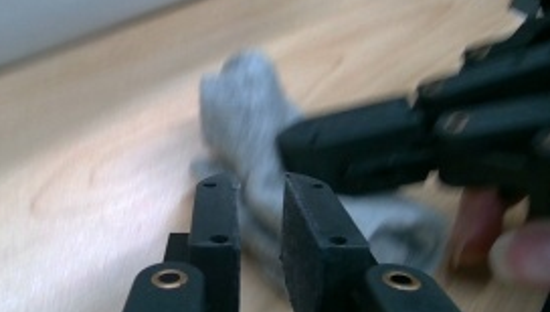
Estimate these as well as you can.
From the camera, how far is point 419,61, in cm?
Roughly 26.7 centimetres from the viewpoint.
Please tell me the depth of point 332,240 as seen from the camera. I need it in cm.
It's roughly 7.7 centimetres from the lens.
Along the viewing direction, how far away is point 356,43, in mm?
Roughly 259 millimetres.
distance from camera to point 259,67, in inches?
Somewhere near 5.2 inches.
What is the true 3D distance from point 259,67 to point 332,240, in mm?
About 70 millimetres, straight-line.
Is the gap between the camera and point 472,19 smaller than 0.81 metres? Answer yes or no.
Yes.
